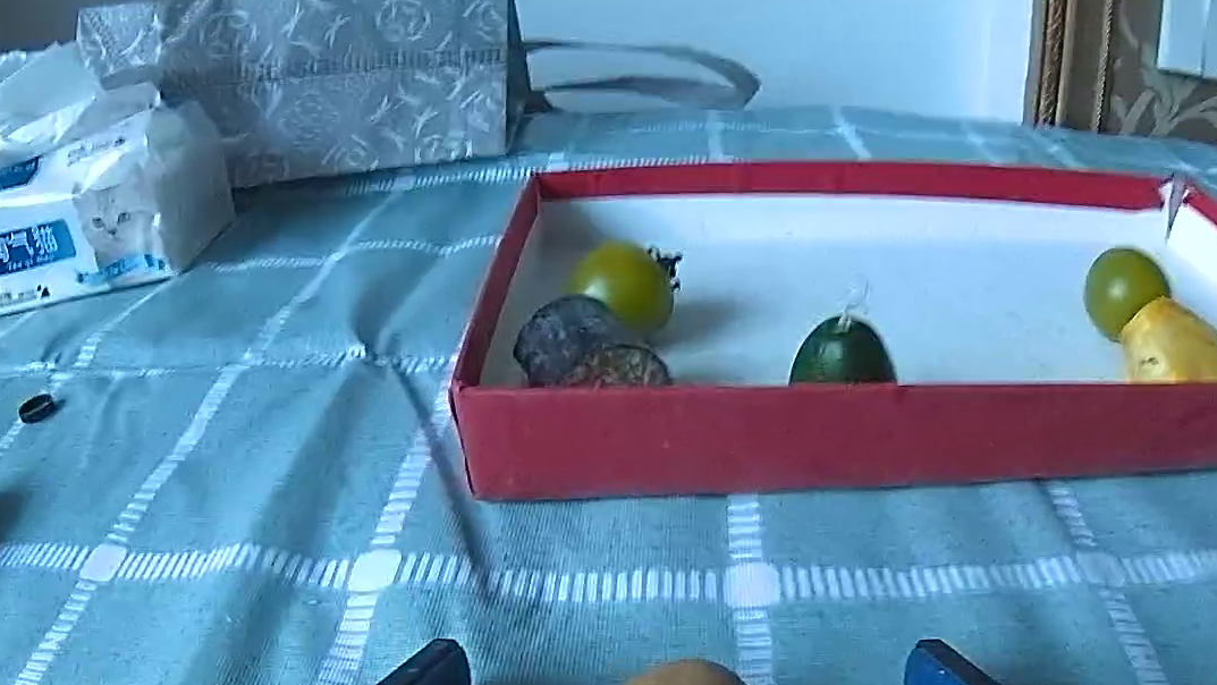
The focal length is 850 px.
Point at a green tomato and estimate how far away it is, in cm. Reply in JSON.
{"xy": [637, 280], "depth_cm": 26.6}
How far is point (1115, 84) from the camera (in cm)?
64.4
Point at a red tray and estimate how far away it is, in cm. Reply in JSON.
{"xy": [965, 265], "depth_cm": 33.9}
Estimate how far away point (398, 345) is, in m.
0.290
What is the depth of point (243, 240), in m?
0.396
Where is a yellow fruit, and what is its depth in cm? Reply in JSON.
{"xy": [1166, 343], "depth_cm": 24.4}
